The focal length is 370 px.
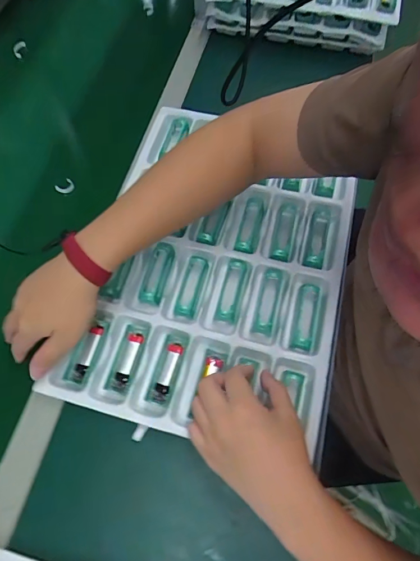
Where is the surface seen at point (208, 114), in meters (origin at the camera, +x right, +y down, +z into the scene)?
(-0.003, -0.260, 0.585)

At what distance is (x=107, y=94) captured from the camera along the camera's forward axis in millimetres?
726

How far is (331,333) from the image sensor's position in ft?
1.457

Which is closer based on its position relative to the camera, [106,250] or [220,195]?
[106,250]

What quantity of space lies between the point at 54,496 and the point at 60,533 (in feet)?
0.113

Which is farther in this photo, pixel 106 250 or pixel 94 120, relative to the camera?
pixel 94 120

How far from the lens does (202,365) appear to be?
436 millimetres

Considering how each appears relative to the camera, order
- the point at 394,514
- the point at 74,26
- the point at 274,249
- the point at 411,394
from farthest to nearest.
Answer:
1. the point at 74,26
2. the point at 394,514
3. the point at 274,249
4. the point at 411,394

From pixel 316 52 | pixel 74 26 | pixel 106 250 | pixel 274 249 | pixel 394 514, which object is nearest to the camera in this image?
pixel 106 250

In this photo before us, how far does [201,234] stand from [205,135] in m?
0.131

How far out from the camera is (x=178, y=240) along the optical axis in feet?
1.640

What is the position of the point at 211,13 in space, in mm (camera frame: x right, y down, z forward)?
(4, -478, 670)

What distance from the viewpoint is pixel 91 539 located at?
14.73 inches

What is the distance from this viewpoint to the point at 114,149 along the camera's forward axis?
0.767 meters

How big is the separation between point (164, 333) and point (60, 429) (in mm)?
155

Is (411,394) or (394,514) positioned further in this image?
(394,514)

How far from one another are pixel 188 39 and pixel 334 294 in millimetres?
558

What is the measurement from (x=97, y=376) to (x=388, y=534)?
3.316 feet

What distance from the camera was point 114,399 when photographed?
0.430 m

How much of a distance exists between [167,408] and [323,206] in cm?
33.8

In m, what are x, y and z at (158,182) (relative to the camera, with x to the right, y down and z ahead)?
(-0.054, -0.102, 0.393)

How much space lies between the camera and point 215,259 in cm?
49.5

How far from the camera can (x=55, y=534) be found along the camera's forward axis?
1.230ft
